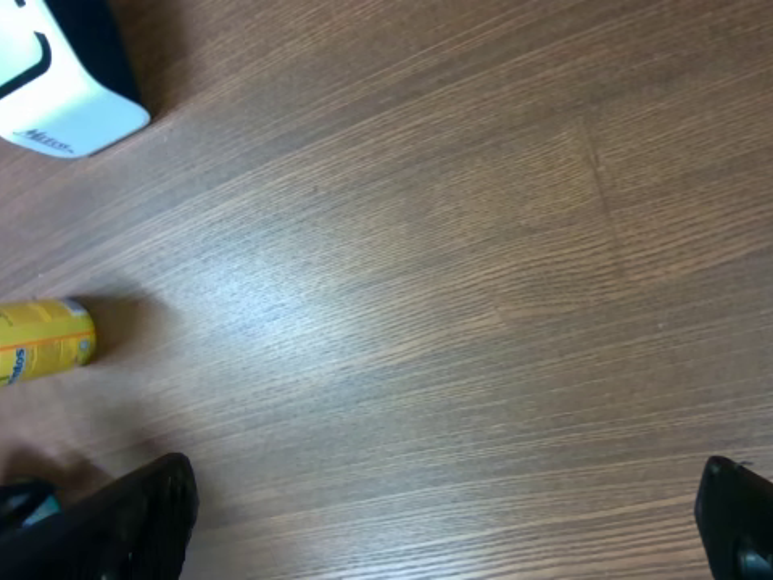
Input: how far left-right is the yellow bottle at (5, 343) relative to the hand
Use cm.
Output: 29.0 centimeters left
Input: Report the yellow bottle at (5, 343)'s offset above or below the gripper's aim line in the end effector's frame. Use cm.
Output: 10.2 centimeters down
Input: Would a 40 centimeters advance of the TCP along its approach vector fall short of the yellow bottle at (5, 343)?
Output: No
